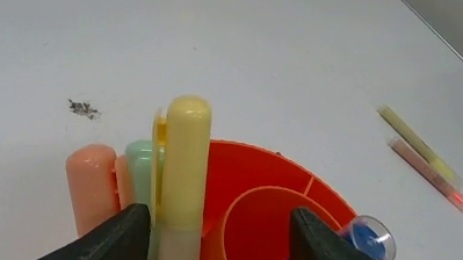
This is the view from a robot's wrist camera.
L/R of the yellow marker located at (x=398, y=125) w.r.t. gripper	Right.
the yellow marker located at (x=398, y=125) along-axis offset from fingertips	258 mm.
